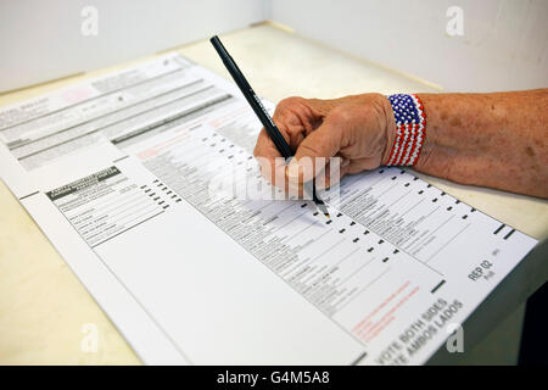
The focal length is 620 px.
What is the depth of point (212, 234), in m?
0.396
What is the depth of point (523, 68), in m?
0.478
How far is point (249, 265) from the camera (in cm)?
37.6
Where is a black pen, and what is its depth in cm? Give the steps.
Pixel: (261, 113)
Edge pixels: (212, 38), (326, 216)
Size in the image = sqrt((326 - 212)^2 + (216 - 38)^2) = 211 px
True size ≈ 14.2 cm
Depth = focal length * true size / size in the image = 620 * 14.2 / 211 = 41.7 cm
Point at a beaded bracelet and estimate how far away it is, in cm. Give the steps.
Pixel: (407, 129)
Edge pixels: (406, 165), (409, 95)
Size in the image = sqrt((409 - 406)^2 + (165 - 95)^2) = 70 px
True size ≈ 4.9 cm
Depth = focal length * true size / size in the image = 620 * 4.9 / 70 = 43.4 cm
